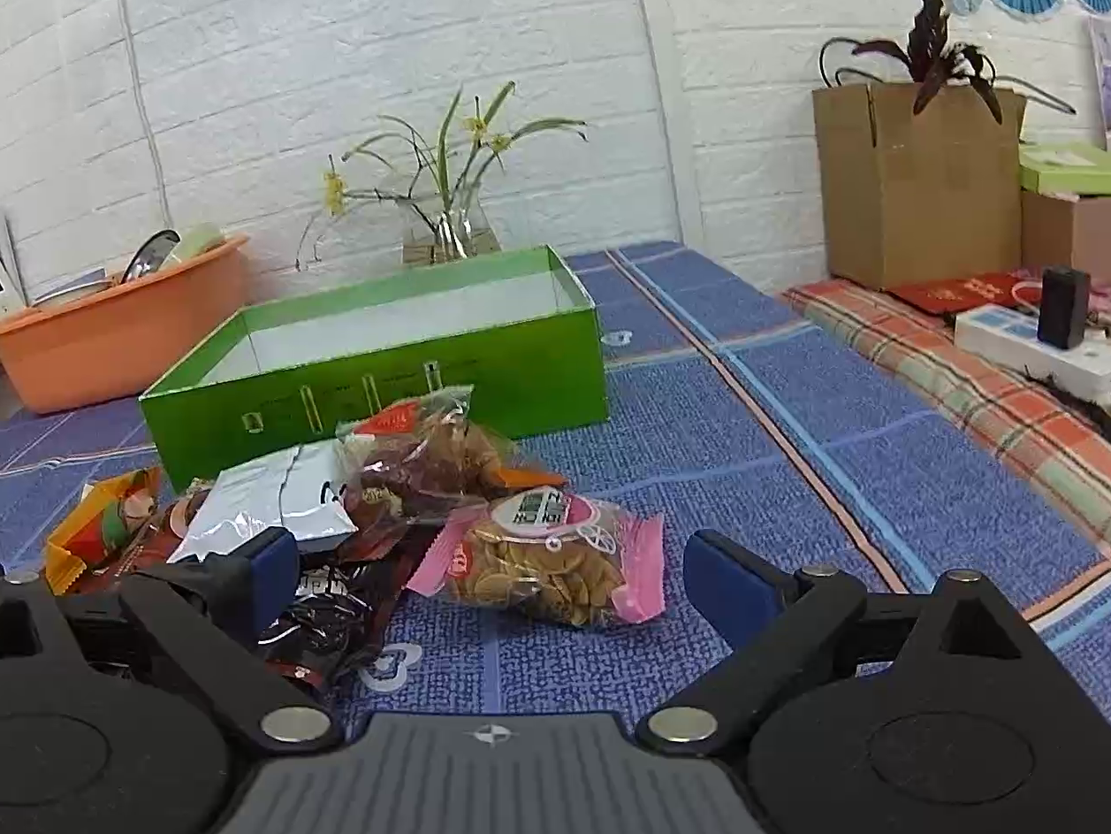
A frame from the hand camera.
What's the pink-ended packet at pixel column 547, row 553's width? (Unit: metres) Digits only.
0.049
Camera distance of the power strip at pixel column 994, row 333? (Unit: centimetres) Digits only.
48.1
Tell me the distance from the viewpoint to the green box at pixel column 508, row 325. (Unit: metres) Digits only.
0.353
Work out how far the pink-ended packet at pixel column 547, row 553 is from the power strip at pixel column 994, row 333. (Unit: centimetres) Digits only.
52.3
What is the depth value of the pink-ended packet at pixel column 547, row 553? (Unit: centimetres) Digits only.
22.1
